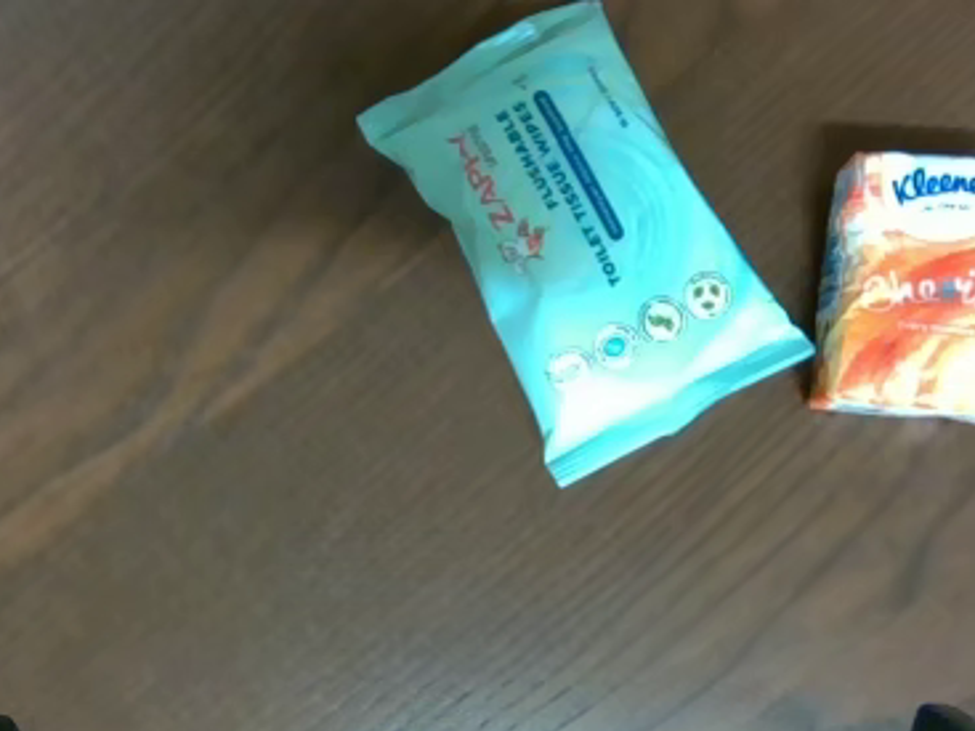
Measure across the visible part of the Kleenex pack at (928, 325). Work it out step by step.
Real span ~ 7.3 cm
Endpoints: (920, 417), (943, 157)
Span in pixels = sqrt((943 - 920)**2 + (417 - 157)**2) = 261 px
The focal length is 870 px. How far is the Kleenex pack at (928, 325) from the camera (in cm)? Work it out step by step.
Distance = focal length * real span / span in pixels = 870 * 7.3 / 261 = 24.3 cm
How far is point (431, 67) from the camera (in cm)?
28.5
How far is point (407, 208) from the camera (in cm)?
28.5
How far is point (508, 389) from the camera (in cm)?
28.0
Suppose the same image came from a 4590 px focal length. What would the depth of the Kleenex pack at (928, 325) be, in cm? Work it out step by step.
Distance = focal length * real span / span in pixels = 4590 * 7.3 / 261 = 128.4 cm
